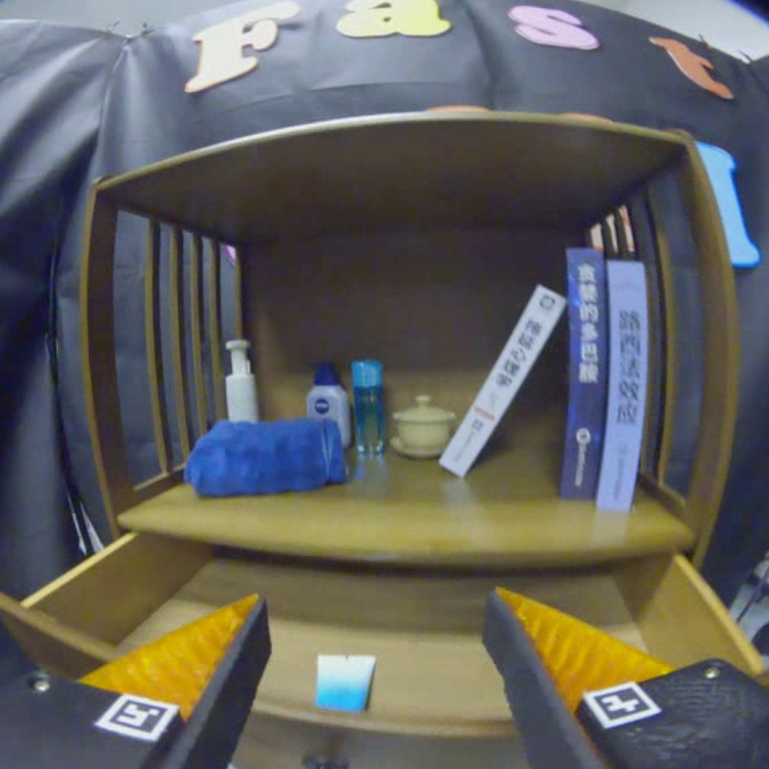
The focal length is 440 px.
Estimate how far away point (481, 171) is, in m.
0.359
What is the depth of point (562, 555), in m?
0.303
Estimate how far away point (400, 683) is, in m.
0.298
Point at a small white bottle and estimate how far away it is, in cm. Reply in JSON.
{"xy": [327, 403], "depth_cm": 60.2}
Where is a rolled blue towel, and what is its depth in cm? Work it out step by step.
Location: (265, 454)
Endpoints: (187, 460), (344, 455)
Size in pixels = √((344 - 187)² + (460 - 455)²) = 157 px
Actual size ≈ 16.7 cm
Distance = focal length · actual size / size in pixels = 440 · 16.7 / 157 = 46.8 cm
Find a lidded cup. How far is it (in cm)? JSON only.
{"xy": [426, 426], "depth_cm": 53.6}
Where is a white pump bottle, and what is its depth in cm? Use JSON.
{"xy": [239, 383], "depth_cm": 58.5}
